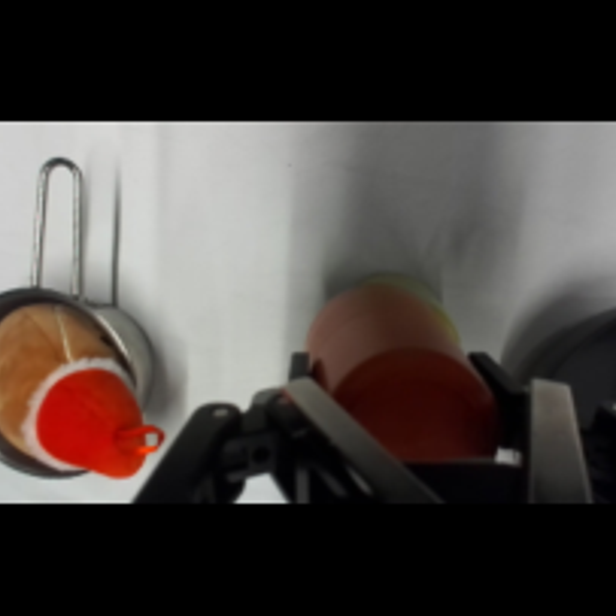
(1) Judging from the image, how far is the spot at (192,156) from the orange cup at (402,371)?
Solution: 23 cm
(2) Find out if the orange cup at (402,371) is farther than 5 cm from the camera
Solution: Yes
(3) What depth does the camera see the spot at (177,311) at?
Solution: 28 cm
(4) For this image, determine the depth of the spot at (171,289).
Solution: 28 cm
(5) how far the spot at (83,186) from the spot at (177,311)
Solution: 11 cm
(6) What's the spatial distance between the spot at (326,174) and the spot at (241,377)?
Solution: 16 cm
